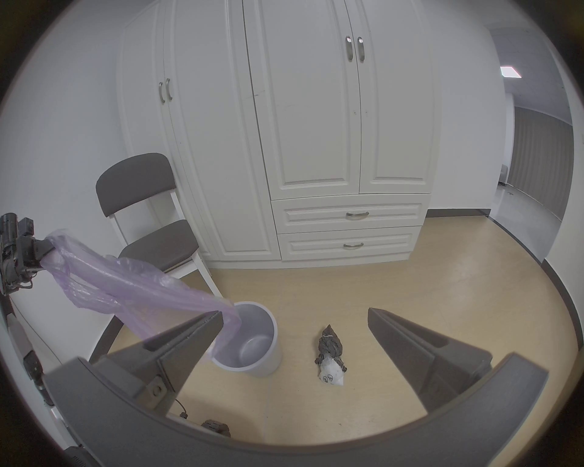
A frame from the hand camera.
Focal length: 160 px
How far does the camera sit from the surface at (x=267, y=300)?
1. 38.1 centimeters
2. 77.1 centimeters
2
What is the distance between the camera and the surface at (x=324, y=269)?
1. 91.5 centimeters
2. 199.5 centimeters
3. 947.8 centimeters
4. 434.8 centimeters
1
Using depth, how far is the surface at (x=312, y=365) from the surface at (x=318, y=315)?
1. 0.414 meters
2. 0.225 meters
2
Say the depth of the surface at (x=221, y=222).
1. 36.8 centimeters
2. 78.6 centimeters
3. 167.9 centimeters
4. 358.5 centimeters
2
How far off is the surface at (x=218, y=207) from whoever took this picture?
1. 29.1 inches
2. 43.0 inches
1
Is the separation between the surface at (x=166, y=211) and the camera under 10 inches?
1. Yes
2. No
2
